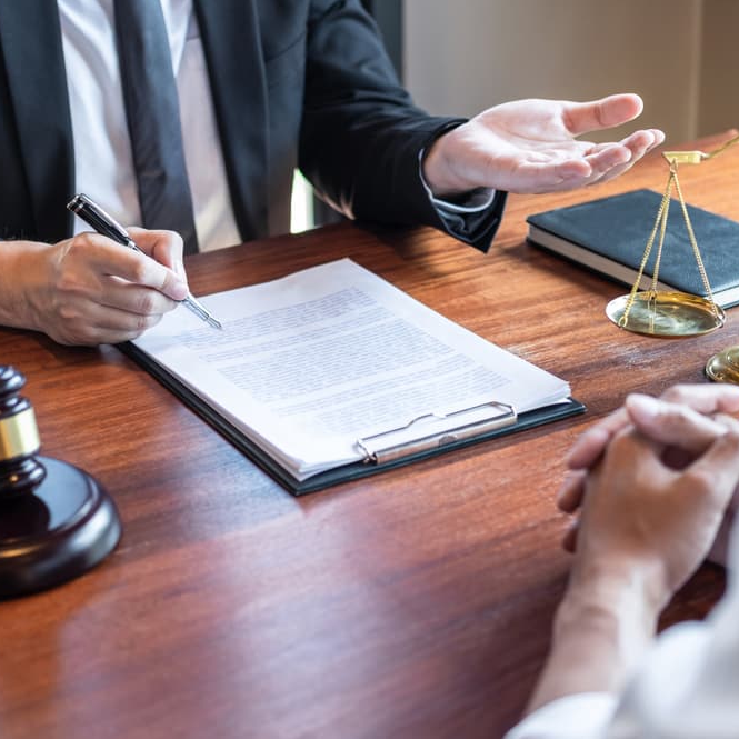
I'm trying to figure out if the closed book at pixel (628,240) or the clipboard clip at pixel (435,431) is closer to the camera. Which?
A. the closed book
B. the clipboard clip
B
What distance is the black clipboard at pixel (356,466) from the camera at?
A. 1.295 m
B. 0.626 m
A
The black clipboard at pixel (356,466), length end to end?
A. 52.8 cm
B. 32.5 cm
B
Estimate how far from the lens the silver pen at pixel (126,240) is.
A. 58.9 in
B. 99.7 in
A
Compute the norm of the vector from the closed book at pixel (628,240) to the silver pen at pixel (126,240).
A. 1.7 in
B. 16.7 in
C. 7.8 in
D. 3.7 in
B
